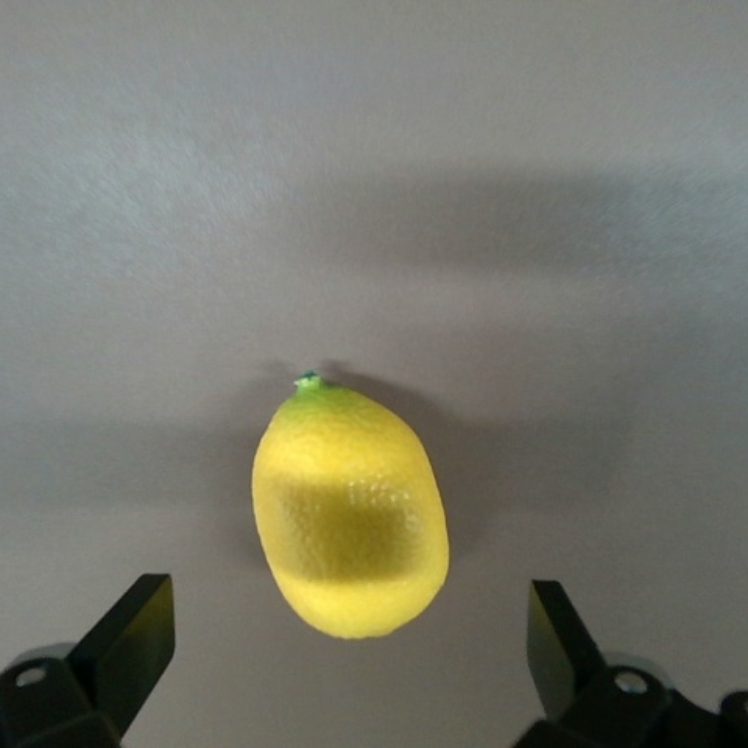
(1) Is the gripper going to be short of the lemon at (349, 511) even after moving 5 cm in the direction it points? True or false?
Solution: False
(2) Please state the horizontal and vertical adjustment that aligns the gripper's axis with the lemon at (349, 511). In cm, please. No need to be exact.
Solution: 0 cm to the left, 2 cm up
